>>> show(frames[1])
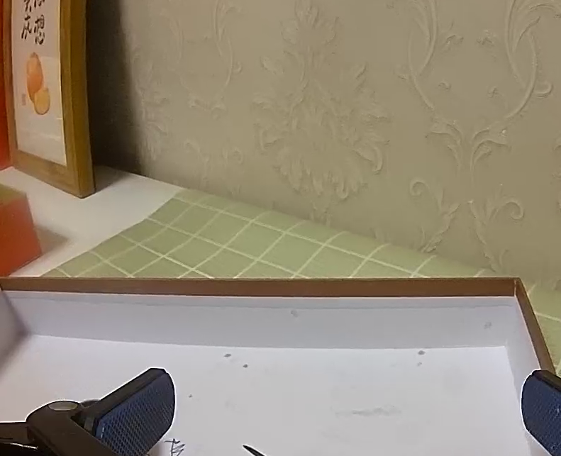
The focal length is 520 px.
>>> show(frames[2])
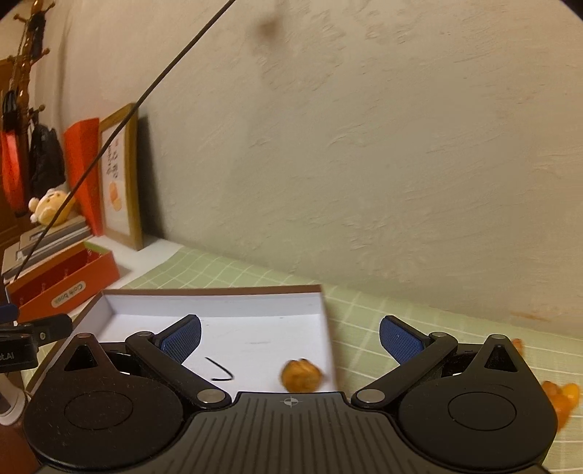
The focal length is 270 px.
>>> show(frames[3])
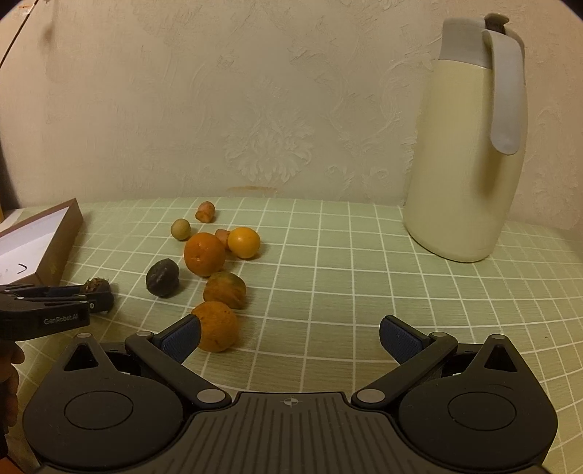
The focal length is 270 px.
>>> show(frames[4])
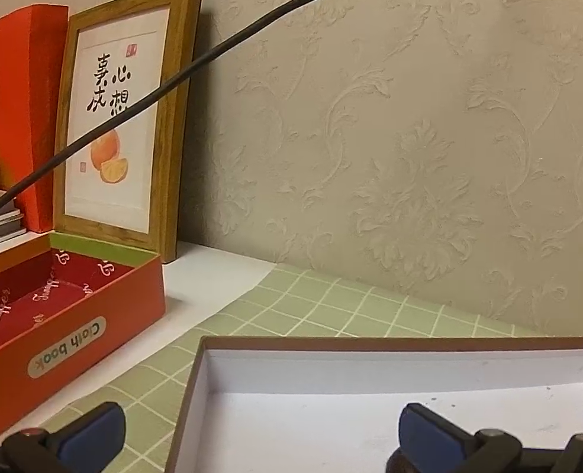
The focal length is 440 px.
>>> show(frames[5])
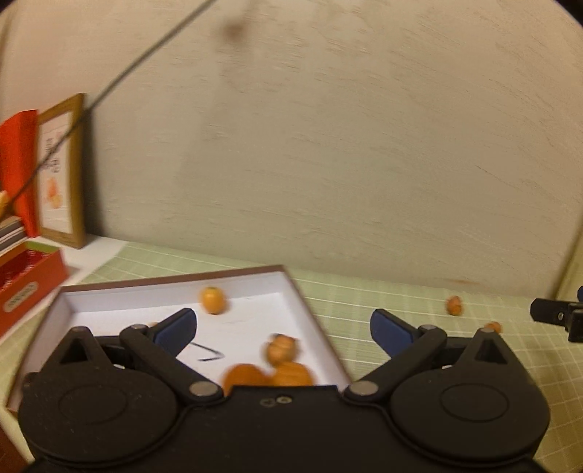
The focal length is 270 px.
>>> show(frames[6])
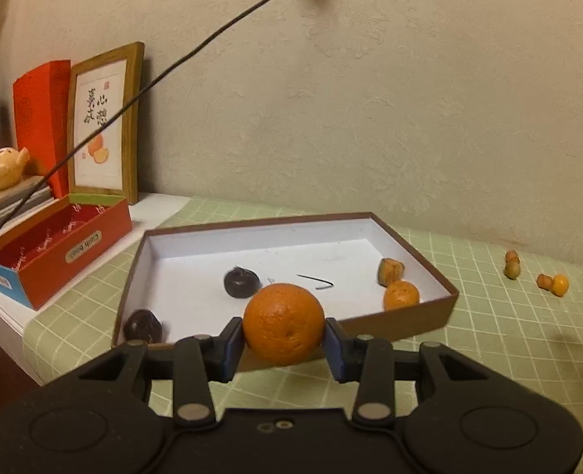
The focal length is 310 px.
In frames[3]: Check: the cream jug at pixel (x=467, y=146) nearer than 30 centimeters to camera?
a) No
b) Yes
b) Yes
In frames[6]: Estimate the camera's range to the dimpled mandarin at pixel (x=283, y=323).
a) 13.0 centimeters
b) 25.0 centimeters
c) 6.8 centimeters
a) 13.0 centimeters
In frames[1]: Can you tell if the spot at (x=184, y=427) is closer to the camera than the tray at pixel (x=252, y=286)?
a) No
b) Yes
b) Yes
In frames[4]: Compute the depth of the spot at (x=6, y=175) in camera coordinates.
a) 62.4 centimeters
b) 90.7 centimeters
a) 62.4 centimeters
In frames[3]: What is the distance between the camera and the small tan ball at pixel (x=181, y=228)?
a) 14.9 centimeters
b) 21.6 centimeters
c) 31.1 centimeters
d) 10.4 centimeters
c) 31.1 centimeters
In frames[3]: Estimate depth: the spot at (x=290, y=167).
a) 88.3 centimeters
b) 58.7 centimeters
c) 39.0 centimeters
c) 39.0 centimeters
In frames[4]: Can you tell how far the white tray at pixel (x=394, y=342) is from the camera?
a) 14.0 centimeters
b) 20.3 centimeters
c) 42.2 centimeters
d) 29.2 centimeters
d) 29.2 centimeters
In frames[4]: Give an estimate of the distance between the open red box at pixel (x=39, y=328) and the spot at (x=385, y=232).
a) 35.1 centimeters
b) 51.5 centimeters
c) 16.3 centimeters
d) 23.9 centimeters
a) 35.1 centimeters
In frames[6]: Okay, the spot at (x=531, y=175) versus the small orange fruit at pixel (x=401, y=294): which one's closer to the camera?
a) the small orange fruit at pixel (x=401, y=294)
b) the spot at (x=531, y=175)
a) the small orange fruit at pixel (x=401, y=294)
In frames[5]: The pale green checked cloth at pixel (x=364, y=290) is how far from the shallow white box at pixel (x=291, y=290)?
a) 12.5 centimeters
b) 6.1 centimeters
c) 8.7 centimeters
a) 12.5 centimeters
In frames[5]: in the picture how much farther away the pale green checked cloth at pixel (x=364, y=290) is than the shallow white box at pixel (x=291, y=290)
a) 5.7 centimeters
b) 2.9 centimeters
a) 5.7 centimeters
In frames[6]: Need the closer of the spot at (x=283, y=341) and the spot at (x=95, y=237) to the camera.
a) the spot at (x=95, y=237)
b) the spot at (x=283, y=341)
b) the spot at (x=283, y=341)
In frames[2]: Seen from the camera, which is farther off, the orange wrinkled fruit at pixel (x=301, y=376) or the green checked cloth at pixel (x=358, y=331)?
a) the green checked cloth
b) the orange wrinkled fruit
a) the green checked cloth
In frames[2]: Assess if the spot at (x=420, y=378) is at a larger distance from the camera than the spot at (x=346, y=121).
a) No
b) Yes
a) No
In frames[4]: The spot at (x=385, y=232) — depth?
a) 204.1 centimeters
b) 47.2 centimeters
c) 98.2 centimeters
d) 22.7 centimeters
b) 47.2 centimeters
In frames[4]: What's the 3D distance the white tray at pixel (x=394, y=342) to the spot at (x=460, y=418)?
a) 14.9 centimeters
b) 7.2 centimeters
b) 7.2 centimeters
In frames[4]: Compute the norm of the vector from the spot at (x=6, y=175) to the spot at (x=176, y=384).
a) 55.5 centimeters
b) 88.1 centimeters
a) 55.5 centimeters
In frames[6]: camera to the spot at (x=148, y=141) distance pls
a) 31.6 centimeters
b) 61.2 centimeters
b) 61.2 centimeters
